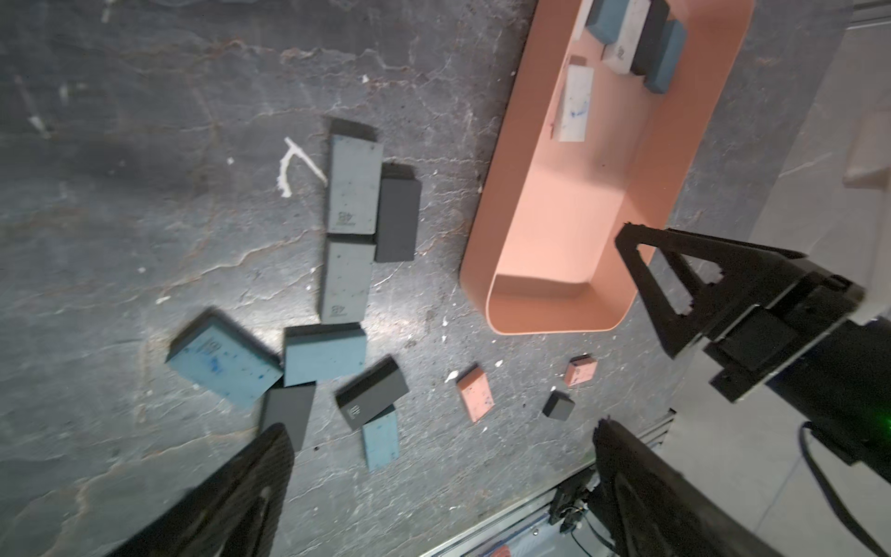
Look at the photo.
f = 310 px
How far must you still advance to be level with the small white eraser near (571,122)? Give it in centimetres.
Roughly 17.1 cm ahead of the tips.
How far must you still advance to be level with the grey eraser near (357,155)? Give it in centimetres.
Roughly 9.4 cm ahead of the tips.
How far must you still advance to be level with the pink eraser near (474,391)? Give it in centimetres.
Roughly 12.6 cm ahead of the tips.
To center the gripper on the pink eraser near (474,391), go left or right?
That's right.
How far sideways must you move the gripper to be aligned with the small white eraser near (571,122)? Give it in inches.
Approximately 3.4 in to the right.
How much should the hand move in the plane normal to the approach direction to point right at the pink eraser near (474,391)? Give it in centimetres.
Move 2.6 cm to the right and 11.6 cm down.
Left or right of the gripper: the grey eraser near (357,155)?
left
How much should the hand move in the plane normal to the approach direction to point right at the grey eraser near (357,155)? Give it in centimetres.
The in-plane displacement from the gripper axis to the grey eraser near (357,155) amounts to 4.2 cm to the left and 6.5 cm up.
